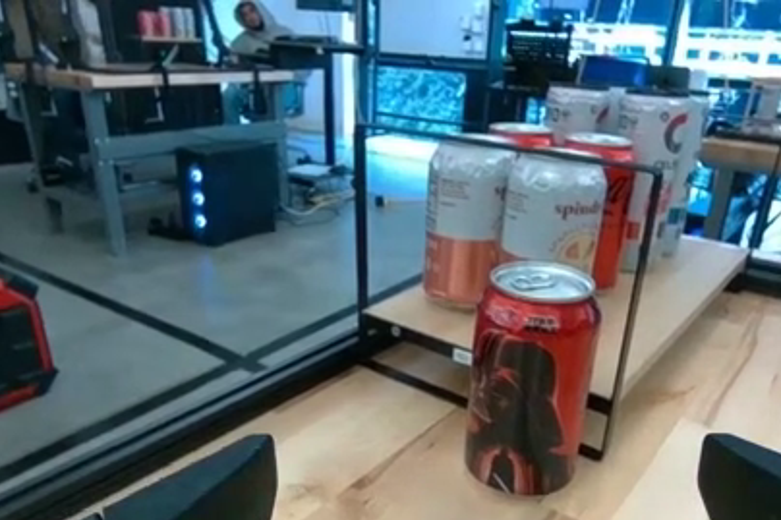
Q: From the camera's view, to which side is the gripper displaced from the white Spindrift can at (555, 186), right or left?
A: left
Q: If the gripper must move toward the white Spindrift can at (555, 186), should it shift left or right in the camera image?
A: right
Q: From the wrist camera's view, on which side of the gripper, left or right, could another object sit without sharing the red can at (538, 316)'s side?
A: left
